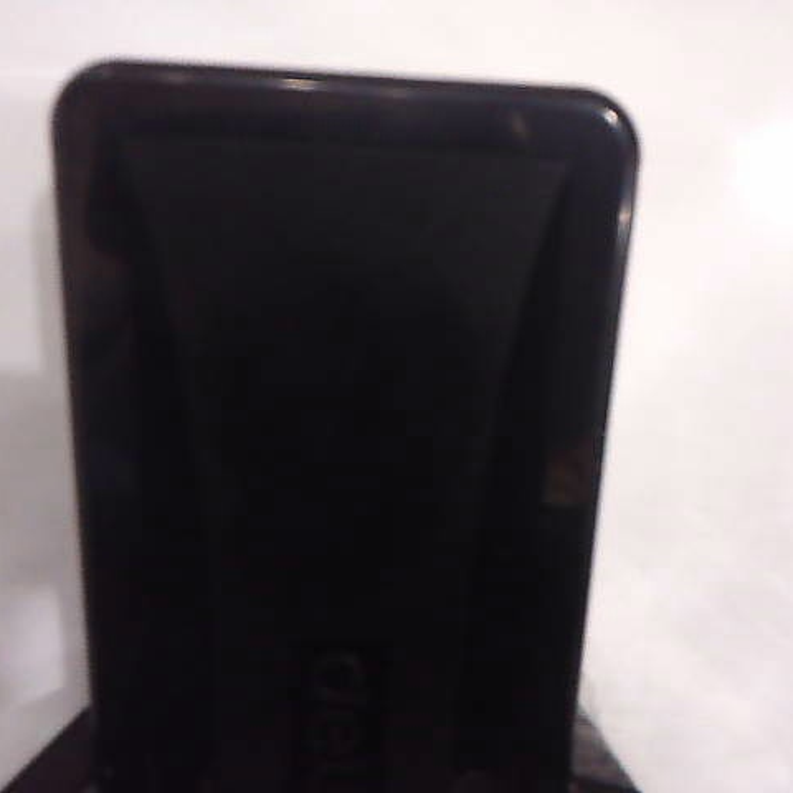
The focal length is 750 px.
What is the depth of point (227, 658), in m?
0.074
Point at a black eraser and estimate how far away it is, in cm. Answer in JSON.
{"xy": [341, 430], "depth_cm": 7.0}
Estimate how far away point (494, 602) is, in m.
0.074
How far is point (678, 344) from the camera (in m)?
0.125
